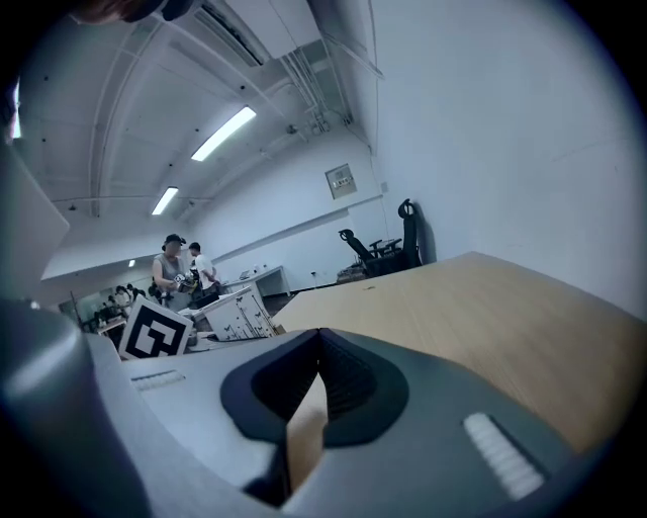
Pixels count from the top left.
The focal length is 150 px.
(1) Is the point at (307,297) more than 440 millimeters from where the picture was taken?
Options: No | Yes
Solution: Yes
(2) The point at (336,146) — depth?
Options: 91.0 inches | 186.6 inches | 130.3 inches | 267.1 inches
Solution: 91.0 inches
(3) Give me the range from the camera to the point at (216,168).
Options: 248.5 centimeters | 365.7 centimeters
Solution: 248.5 centimeters
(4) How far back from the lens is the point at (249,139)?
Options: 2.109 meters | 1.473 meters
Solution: 2.109 meters
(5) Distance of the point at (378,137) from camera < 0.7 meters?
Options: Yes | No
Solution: No
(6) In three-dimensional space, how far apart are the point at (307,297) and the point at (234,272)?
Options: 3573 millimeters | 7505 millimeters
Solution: 3573 millimeters
